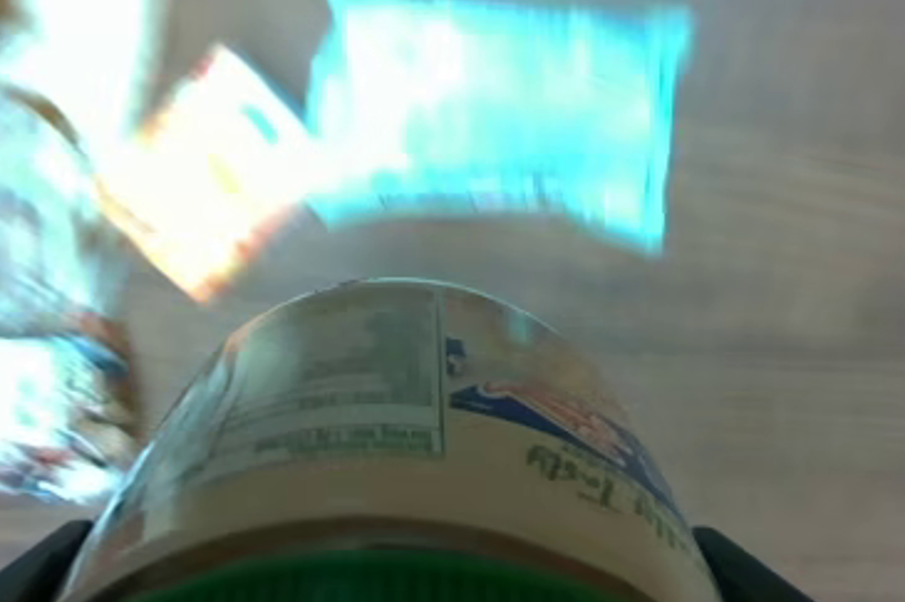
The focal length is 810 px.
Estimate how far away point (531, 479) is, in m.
0.068
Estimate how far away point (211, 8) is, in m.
0.296
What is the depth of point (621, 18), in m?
0.289
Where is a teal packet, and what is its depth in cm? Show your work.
Location: (487, 100)
Opposite edges: (308, 96), (671, 131)
Span in the image = √((671 - 308)² + (131 - 96)²) = 365 px
Actual span ≈ 13.5 cm
Depth = focal length × actual span / span in the image = 810 × 13.5 / 365 = 30.0 cm
